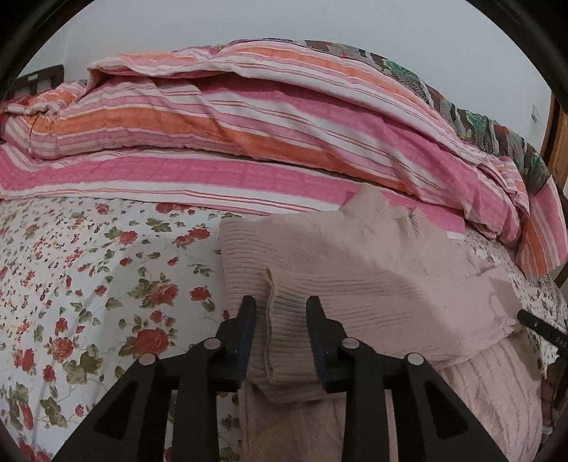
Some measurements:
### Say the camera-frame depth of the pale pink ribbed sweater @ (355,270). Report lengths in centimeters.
around 16.9 cm

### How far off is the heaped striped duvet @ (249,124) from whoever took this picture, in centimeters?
around 24.8 cm

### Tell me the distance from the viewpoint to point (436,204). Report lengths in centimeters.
around 33.6 cm

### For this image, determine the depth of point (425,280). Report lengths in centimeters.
around 17.9 cm

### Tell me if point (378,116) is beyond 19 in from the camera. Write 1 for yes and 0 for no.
0

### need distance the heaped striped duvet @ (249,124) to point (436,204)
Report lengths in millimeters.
around 358 mm

